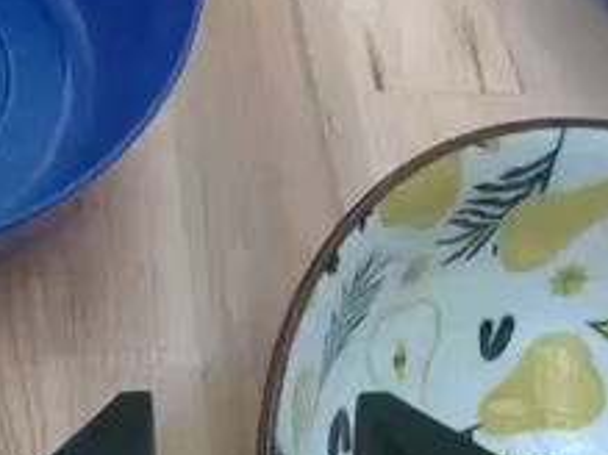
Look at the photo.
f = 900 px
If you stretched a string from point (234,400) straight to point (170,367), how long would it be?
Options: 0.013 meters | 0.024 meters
0.013 meters
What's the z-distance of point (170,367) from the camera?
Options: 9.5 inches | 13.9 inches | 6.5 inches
6.5 inches
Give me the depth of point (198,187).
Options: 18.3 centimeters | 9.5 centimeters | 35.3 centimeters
18.3 centimeters
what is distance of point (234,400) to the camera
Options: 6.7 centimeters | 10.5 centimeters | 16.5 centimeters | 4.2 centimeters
16.5 centimeters
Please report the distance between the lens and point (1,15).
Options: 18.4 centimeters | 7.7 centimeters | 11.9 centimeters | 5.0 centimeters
18.4 centimeters
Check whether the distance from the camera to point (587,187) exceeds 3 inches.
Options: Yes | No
Yes
